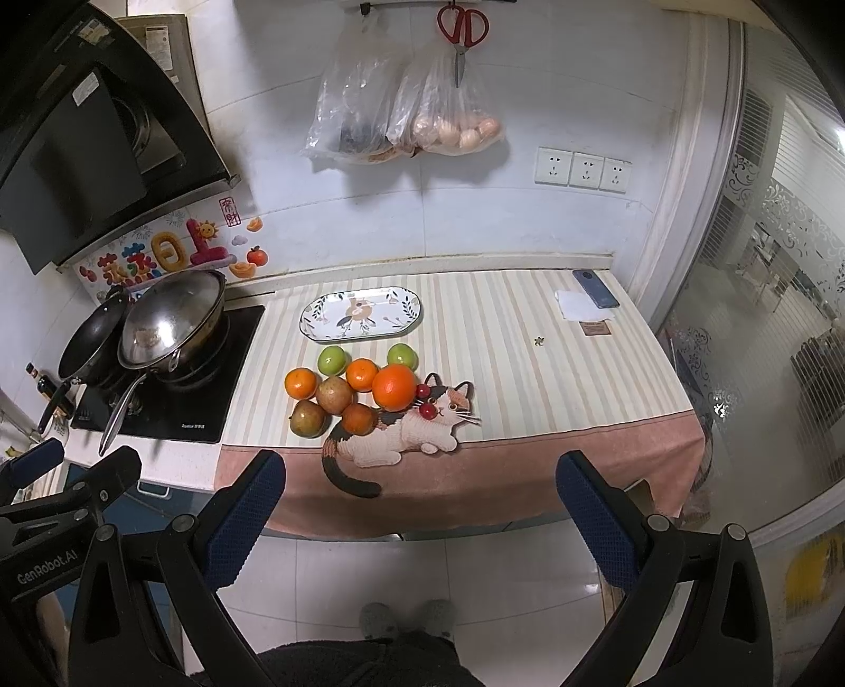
If a card slides sideways across the lens and the black cooktop seen at [191, 411] is still visible after the small orange seen at [362, 370] is hidden, which side did the card come from, left or right?
Answer:
right
Would a robot that believes the small orange seen at [362, 370] is further left than the black cooktop seen at [191, 411] in this view be mistaken?
Answer:
yes
